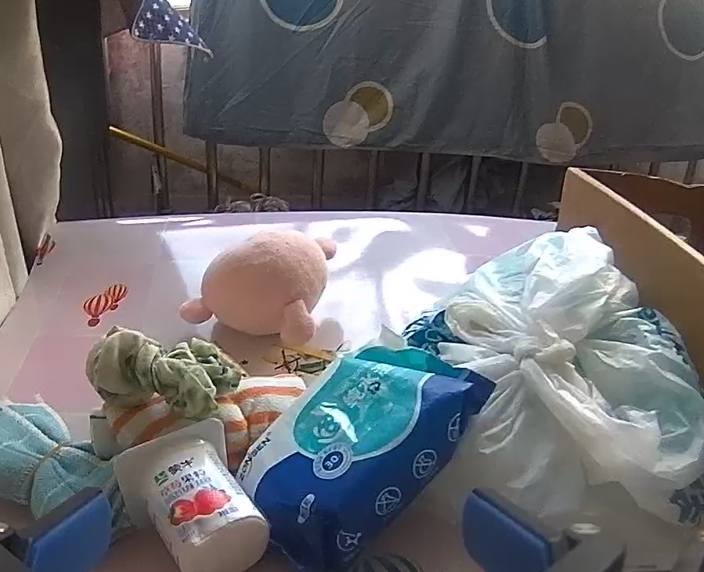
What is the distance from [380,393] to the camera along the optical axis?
0.304 metres

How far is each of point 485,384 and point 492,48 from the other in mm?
1352

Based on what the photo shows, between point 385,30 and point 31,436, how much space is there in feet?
4.446

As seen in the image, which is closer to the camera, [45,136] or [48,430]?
[48,430]

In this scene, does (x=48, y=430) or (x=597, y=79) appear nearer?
(x=48, y=430)

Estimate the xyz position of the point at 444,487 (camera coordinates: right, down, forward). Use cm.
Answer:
(5.0, 10.5, 29.4)

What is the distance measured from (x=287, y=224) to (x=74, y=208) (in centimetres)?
36.6

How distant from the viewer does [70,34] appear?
0.713 metres

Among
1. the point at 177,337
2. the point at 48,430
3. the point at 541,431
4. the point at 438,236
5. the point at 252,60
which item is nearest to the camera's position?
the point at 541,431

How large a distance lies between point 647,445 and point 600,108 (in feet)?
4.857

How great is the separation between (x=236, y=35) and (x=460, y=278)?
109.8 centimetres

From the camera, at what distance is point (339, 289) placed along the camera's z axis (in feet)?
1.738

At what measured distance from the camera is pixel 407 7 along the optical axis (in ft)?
4.509

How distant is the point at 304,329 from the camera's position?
0.425 m

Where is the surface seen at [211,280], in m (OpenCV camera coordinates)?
(-0.108, -0.005, 0.442)

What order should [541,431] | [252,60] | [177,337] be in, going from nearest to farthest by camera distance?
[541,431] → [177,337] → [252,60]

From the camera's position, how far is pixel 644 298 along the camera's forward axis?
1.348ft

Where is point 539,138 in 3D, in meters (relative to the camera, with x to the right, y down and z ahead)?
(0.529, -0.419, 1.551)

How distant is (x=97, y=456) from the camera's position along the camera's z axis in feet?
1.013

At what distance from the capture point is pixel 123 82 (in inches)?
59.36

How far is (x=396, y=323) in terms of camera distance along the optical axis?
1.596 ft

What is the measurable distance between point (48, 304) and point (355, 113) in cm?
115.6

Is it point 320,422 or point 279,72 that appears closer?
point 320,422
